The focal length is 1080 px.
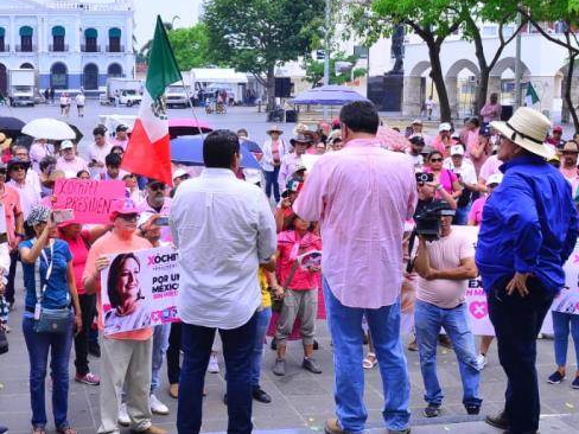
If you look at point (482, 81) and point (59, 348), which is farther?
point (482, 81)

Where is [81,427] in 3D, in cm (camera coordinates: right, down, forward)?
(-160, 163, 815)

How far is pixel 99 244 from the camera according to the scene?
25.2 ft

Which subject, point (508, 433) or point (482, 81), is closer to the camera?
point (508, 433)

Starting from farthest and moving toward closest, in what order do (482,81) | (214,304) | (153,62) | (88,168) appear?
(482,81) → (88,168) → (153,62) → (214,304)

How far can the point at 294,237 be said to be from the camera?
9.79 metres

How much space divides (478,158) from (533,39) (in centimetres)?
3729

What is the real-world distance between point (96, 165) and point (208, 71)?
53.8m

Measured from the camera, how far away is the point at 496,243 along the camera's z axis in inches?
216

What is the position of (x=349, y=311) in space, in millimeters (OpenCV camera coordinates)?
(306, 491, 5666)

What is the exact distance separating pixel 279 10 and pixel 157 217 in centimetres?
6047

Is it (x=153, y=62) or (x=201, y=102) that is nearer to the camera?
(x=153, y=62)

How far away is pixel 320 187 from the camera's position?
18.1ft

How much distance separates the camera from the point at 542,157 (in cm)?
552

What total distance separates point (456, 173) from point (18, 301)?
20.1 feet

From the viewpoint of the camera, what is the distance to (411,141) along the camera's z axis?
1756 cm

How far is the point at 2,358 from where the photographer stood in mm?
10299

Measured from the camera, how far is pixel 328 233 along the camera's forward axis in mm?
5613

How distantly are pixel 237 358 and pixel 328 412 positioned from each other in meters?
3.45

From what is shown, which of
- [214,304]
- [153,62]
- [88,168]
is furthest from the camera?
[88,168]

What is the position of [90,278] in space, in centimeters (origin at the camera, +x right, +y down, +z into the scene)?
(-143, 44, 765)

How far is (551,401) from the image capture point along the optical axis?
9169 mm

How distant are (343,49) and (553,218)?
245 feet
